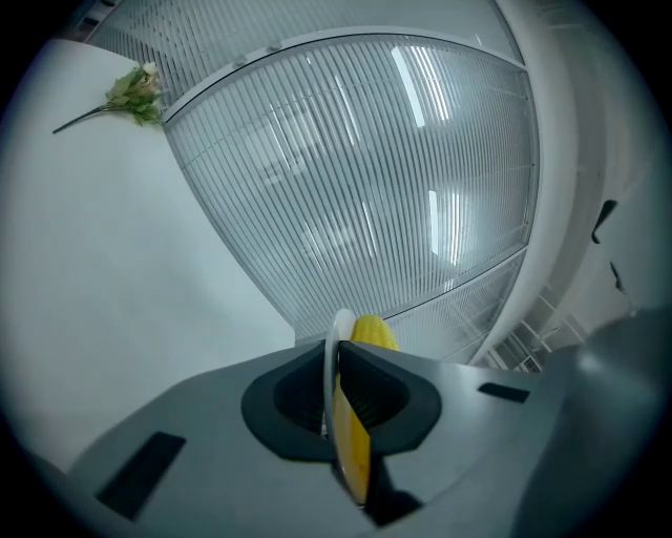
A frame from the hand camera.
Measured from the camera, the closer of the surface at (x=382, y=129) and the surface at (x=226, y=226) is the surface at (x=382, y=129).
The distance from the camera to the surface at (x=459, y=314) minus the distance to the surface at (x=211, y=180) comes out to 22.3 in.
The surface at (x=251, y=235) lies at roughly 19.7 in from the camera.
The distance from the camera to the surface at (x=215, y=156) is 13.7 in.
The camera sees the surface at (x=366, y=195) at a depth of 19.3 in.
